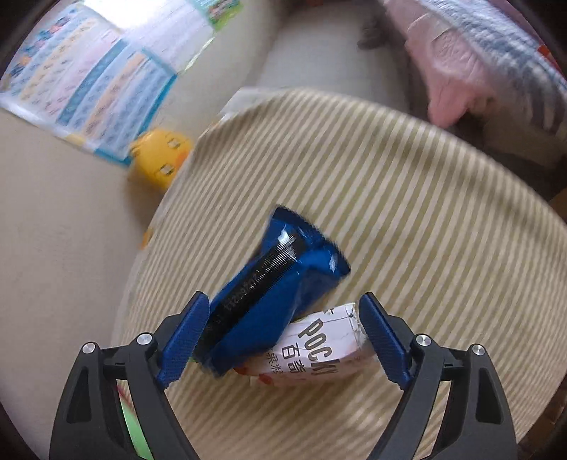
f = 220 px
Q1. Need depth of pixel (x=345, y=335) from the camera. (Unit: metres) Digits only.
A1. 0.091

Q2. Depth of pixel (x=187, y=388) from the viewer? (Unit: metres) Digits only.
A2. 0.161

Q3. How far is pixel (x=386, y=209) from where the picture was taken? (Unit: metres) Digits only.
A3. 0.126

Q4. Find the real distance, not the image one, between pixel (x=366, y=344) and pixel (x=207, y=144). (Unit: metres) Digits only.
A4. 0.231

